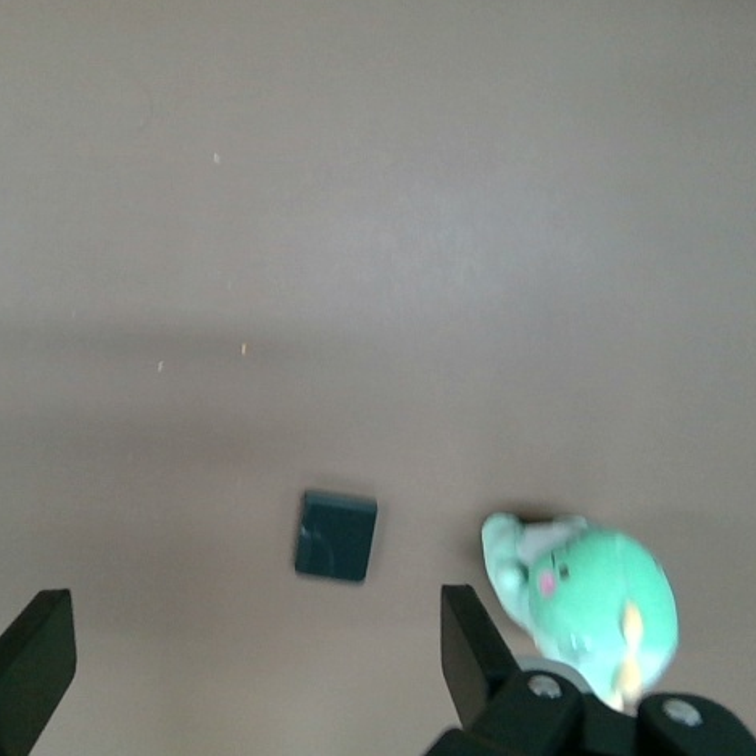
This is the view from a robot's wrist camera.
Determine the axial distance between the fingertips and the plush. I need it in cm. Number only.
26.5
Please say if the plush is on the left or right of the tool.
right
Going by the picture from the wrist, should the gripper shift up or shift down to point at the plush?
down
